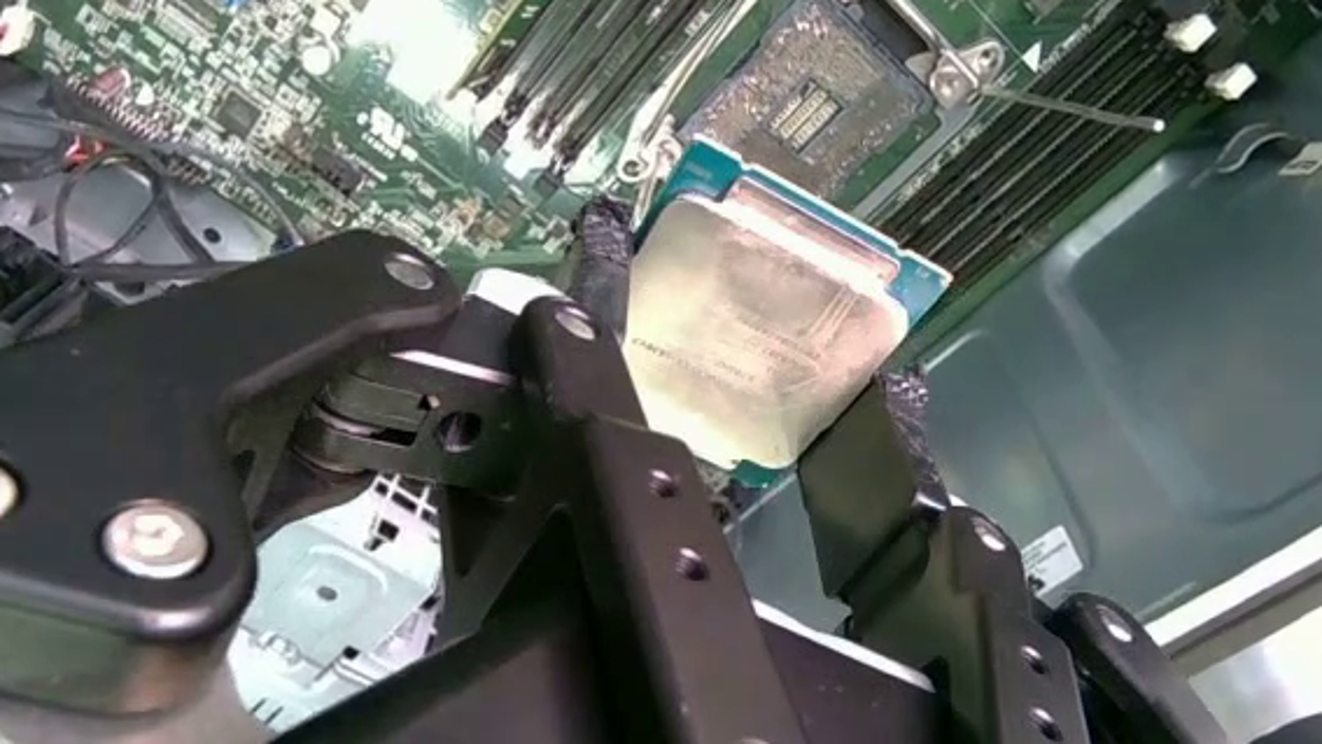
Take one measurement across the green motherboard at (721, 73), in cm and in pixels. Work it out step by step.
True span ≈ 34.2 cm
Opposite edges: (57, 73), (1241, 73)
Span in pixels = 1241 - 57 = 1184 px
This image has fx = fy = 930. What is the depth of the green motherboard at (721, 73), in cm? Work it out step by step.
Depth = focal length · true span / span in pixels = 930 · 34.2 / 1184 = 26.9 cm
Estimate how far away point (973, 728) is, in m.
0.084
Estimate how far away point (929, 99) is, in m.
0.271
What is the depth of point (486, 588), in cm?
9.8
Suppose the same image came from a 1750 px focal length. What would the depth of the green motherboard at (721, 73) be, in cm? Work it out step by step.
Depth = focal length · true span / span in pixels = 1750 · 34.2 / 1184 = 50.5 cm
